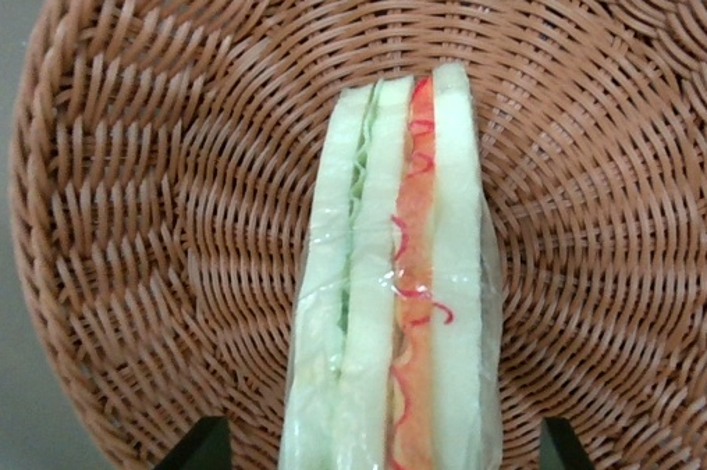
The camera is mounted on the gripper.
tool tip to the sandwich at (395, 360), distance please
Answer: Around 4.1 centimeters to the sandwich at (395, 360).
